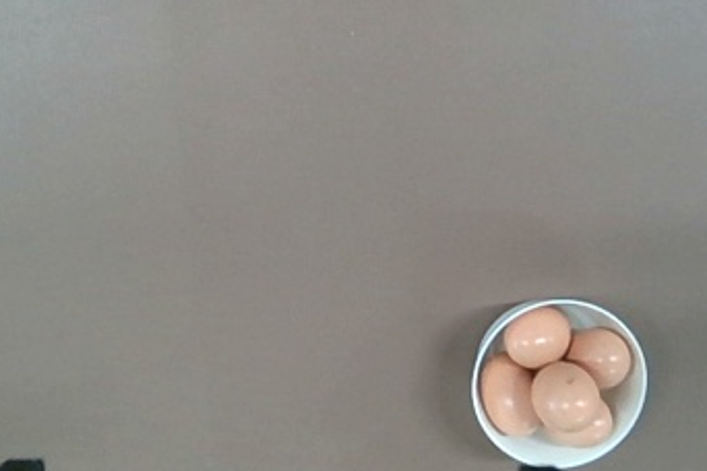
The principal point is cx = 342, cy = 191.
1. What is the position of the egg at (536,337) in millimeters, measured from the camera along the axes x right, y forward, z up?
(129, 531, -97)
